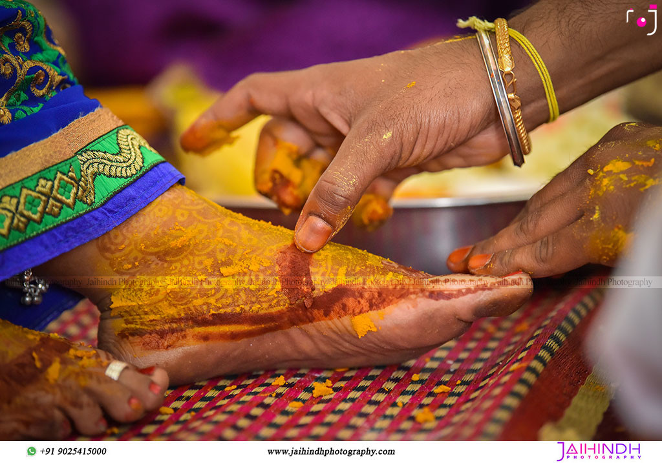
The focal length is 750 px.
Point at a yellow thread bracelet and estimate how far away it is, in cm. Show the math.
Pixel: (531, 55)
Endpoints: (474, 16), (558, 116)
Apparent size = √((558 - 474)² + (116 - 16)²) = 131 px
Actual size ≈ 6.3 cm
Depth = focal length · actual size / apparent size = 750 · 6.3 / 131 = 36.1 cm
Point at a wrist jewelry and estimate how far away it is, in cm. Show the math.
Pixel: (501, 97)
Endpoints: (481, 30), (521, 164)
Apparent size = √((521 - 481)² + (164 - 30)²) = 140 px
Actual size ≈ 6.7 cm
Depth = focal length · actual size / apparent size = 750 · 6.7 / 140 = 35.9 cm
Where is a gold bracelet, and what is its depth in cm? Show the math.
Pixel: (511, 80)
Endpoints: (498, 18), (525, 153)
Apparent size = √((525 - 498)² + (153 - 18)²) = 138 px
Actual size ≈ 6.6 cm
Depth = focal length · actual size / apparent size = 750 · 6.6 / 138 = 35.9 cm
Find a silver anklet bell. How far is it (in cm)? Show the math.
Pixel: (28, 287)
Endpoints: (11, 276), (42, 296)
Apparent size = √((42 - 11)² + (296 - 276)²) = 37 px
Actual size ≈ 1.6 cm
Depth = focal length · actual size / apparent size = 750 · 1.6 / 37 = 32.4 cm
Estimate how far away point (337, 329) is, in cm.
33.0
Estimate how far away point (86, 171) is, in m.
0.318
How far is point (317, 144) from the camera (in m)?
0.417
